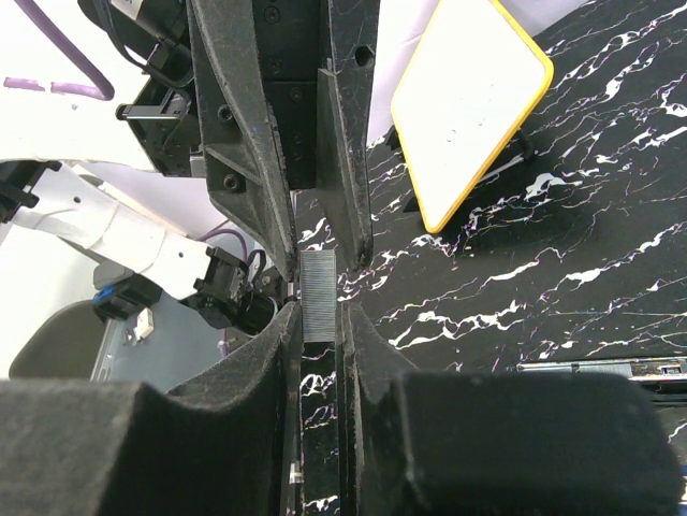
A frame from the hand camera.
> Can you tell how far point [326, 455] is from the camera?
[1] 0.94 m
[2] 1.92 m
[3] 0.46 m
3
> distance from camera to point [633, 135]?
[1] 0.43 m
[2] 0.13 m
[3] 0.77 m
[4] 0.24 m
1
> Checking: how far is point [560, 500] from my camera right now? I need it in m. Round it.
0.03 m.
> Does point [198, 198] lie beyond 0.4 m of the camera?
[1] Yes
[2] No
1
> How much more depth does point [573, 49] have than point [500, 87]?
[1] 0.04 m
[2] 0.07 m
[3] 0.13 m
3
> I'd like the distance from the camera to point [498, 63].
[1] 0.98 m
[2] 0.64 m
[3] 0.28 m
[4] 0.42 m
4
> Give an estimate of the distance between point [560, 500] and point [326, 455].
[1] 0.07 m
[2] 0.14 m
[3] 0.47 m
[4] 0.25 m
3
